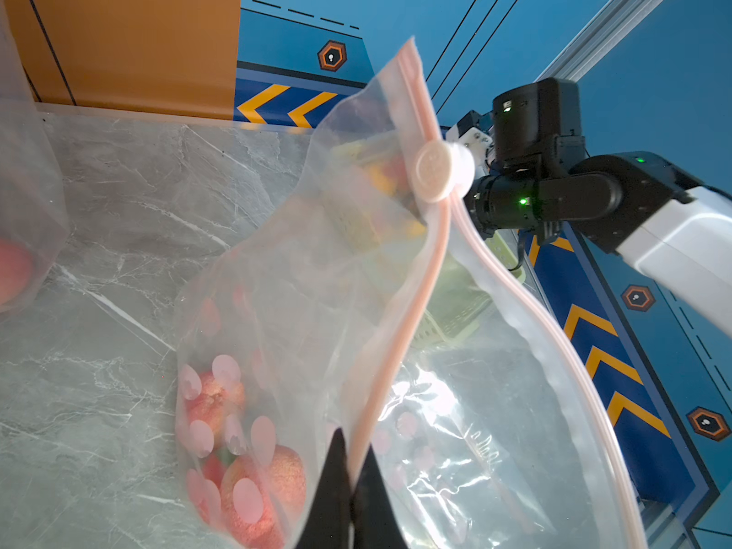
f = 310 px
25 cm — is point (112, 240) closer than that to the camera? No
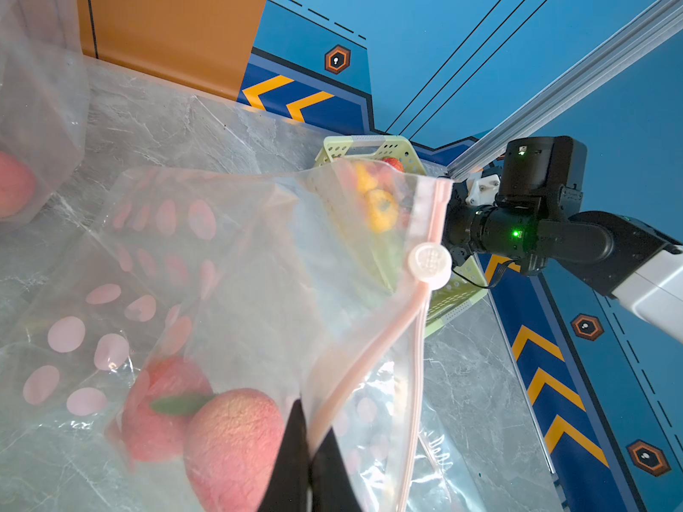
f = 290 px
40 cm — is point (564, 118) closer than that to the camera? No
